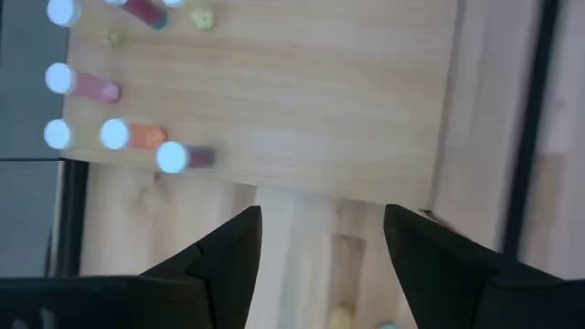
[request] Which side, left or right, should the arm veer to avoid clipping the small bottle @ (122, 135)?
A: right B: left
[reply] A
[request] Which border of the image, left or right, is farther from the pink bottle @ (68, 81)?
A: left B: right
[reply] B
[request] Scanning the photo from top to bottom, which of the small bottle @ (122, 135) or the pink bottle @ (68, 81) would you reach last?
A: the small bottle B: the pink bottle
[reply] A
